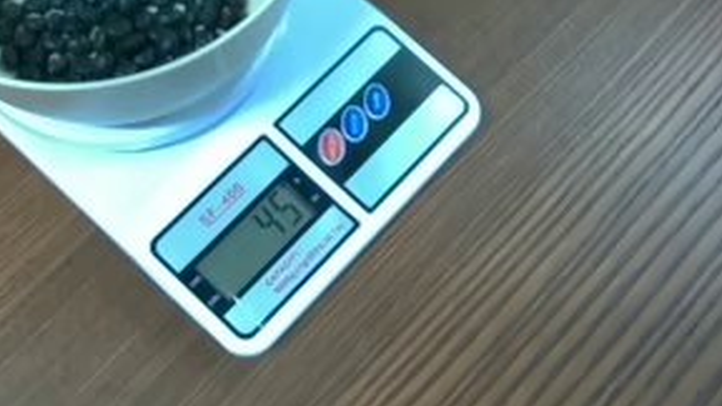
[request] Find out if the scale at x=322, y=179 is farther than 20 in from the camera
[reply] No
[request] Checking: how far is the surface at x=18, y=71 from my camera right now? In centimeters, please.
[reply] 31.6 cm
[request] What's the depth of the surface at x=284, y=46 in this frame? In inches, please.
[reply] 13.9 in
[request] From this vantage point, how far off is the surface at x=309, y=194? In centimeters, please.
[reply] 33.5 cm
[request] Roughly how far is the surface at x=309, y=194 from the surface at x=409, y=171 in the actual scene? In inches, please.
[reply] 1.7 in
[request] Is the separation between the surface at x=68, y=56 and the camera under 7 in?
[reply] No
